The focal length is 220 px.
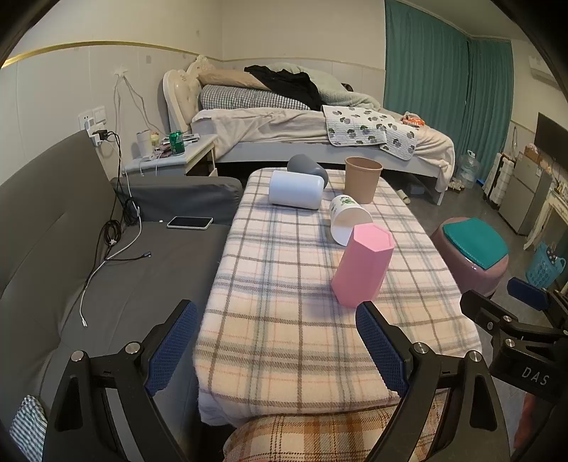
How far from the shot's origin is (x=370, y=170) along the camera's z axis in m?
0.412

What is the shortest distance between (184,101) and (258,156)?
668mm

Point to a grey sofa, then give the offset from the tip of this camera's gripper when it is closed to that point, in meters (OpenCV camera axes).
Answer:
[89,231], offset (-0.628, -0.075, 0.405)

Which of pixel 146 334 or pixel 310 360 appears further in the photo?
pixel 146 334

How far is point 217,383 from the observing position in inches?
7.50

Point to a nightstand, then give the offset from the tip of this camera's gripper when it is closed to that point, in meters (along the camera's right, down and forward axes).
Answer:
(170, 160), offset (-0.479, -0.412, 0.734)

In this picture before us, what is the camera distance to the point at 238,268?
0.322m

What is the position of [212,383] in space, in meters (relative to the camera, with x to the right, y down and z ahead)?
(-0.067, 0.148, 0.191)

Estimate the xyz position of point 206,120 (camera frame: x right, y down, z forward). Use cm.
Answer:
(-46.2, -81.3, 123.5)

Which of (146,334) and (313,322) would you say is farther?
(146,334)

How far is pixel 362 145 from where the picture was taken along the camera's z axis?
1.267 metres

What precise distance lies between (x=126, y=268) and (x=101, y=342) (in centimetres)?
26.0

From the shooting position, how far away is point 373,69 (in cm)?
190.9

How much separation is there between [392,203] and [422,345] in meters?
0.486

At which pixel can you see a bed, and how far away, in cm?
(302, 121), 124.0 cm

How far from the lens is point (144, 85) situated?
843 mm

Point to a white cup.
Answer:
(296, 190)

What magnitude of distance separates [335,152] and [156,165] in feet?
3.521

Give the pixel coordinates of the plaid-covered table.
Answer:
(284,320)

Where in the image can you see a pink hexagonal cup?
[362,265]

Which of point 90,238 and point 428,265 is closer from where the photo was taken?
point 428,265

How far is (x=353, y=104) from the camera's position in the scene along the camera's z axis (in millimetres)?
1401

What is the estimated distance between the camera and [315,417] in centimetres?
16.7
